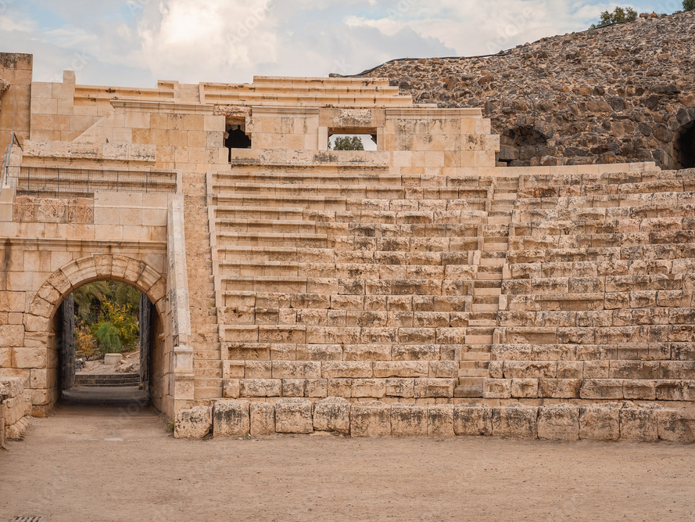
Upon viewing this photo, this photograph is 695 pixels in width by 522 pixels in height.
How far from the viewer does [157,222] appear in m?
13.7

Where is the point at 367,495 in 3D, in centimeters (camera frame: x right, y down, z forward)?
(16, 194, 749)

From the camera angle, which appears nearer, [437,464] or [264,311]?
[437,464]

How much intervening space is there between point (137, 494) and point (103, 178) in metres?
8.99

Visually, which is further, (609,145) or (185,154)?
(609,145)

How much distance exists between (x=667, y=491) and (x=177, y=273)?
23.6 feet

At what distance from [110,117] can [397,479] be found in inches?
448

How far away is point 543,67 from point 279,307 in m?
14.8

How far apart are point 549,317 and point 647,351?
1399mm

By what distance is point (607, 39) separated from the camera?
971 inches

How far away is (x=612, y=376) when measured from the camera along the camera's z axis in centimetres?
1073

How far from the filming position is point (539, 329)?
11.5m

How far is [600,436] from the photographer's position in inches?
381

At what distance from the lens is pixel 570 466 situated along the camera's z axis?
8468 millimetres

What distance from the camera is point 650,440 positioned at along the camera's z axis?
9.57m

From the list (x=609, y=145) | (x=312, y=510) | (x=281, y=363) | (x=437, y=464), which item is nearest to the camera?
(x=312, y=510)

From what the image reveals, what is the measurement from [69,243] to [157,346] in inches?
136

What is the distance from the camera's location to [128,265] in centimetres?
1362

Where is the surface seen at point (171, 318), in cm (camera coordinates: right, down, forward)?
(-236, 78, 1214)

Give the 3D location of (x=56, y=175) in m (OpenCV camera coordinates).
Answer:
(-4.92, -1.44, 15.32)

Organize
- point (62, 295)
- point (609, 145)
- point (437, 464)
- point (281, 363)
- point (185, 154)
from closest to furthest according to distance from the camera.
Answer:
point (437, 464), point (281, 363), point (62, 295), point (185, 154), point (609, 145)

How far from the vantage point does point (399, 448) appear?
9373 mm
